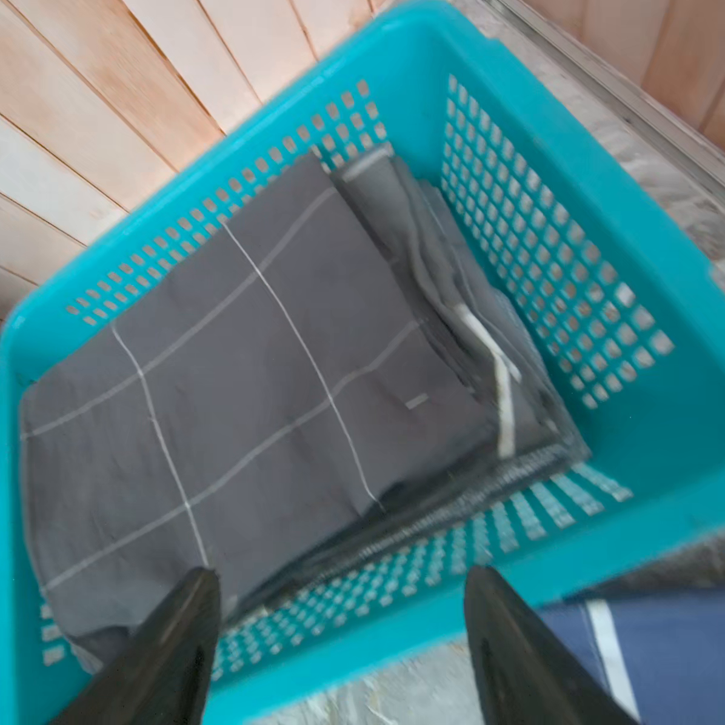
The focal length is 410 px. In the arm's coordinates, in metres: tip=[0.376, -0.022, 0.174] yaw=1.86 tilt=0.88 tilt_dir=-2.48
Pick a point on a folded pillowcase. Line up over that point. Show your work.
Folded pillowcase: at (227, 387)
Where the gripper would land: (438, 555)
Error right in the picture: about -0.120 m
Error up in the picture: about 0.080 m
Picture right, in the arm's axes = (cos(yaw), sin(yaw)) = (cos(1.86), sin(1.86)) = (-0.285, 0.958)
Picture up, in the arm's axes = (-sin(yaw), cos(yaw)) = (-0.958, -0.285)
Move = error right * picture right + error up * picture up = -0.120 * (-0.285, 0.958) + 0.080 * (-0.958, -0.285) = (-0.042, -0.138) m
New position = tip + move = (0.376, -0.022) + (-0.042, -0.138) = (0.334, -0.160) m
Distance to move = sqrt((-0.042)^2 + (-0.138)^2) = 0.144 m
Lined up to begin with (within 0.02 m)? 0.144 >= 0.02, so no
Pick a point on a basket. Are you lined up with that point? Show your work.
Basket: at (699, 437)
Where the gripper would land: (438, 555)
Error right in the picture: about 0.094 m
Error up in the picture: about 0.040 m
Picture right, in the arm's axes = (cos(yaw), sin(yaw)) = (cos(1.86), sin(1.86)) = (-0.285, 0.958)
Picture up, in the arm's axes = (-sin(yaw), cos(yaw)) = (-0.958, -0.285)
Move = error right * picture right + error up * picture up = 0.094 * (-0.285, 0.958) + 0.040 * (-0.958, -0.285) = (-0.065, 0.079) m
New position = tip + move = (0.376, -0.022) + (-0.065, 0.079) = (0.311, 0.057) m
Distance to move = sqrt((-0.065)^2 + 0.079^2) = 0.102 m
Lined up (within 0.02 m)? 0.102 >= 0.02, so no
